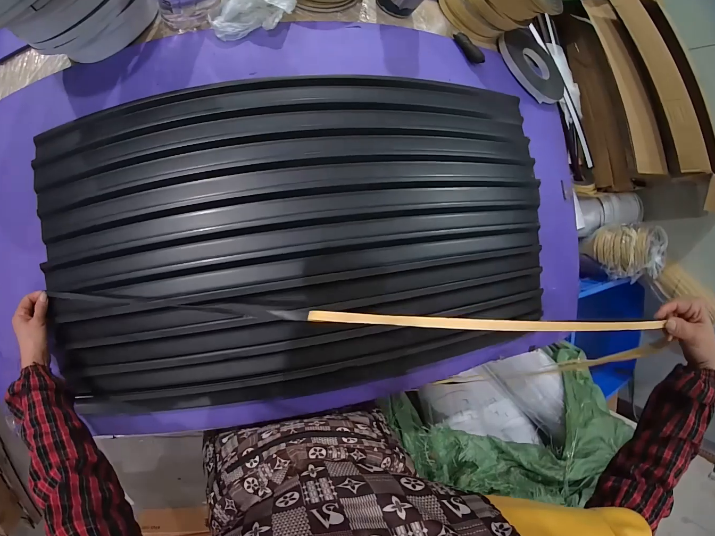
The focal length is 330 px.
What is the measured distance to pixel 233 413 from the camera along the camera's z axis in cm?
41.5

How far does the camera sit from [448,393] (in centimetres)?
108.1

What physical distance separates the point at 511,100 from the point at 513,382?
967mm

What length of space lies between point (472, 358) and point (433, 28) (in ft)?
1.955

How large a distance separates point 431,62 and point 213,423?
670 millimetres

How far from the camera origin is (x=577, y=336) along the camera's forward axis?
1.066m

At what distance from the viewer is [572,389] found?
2.785ft

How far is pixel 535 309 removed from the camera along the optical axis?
1.808 ft

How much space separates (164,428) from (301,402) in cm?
21.8

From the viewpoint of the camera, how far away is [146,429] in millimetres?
373

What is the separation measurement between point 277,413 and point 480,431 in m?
0.866

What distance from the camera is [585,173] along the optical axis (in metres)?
1.252

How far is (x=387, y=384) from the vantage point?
1.609 ft

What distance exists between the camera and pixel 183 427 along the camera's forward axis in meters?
0.392

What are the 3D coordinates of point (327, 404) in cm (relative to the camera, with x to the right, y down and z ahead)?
(-4.3, 20.8, 46.9)

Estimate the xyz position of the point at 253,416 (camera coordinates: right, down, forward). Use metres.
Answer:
(-0.149, 0.218, 0.430)

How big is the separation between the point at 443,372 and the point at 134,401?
488 millimetres

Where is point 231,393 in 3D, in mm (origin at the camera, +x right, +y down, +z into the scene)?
(-167, 169, 394)
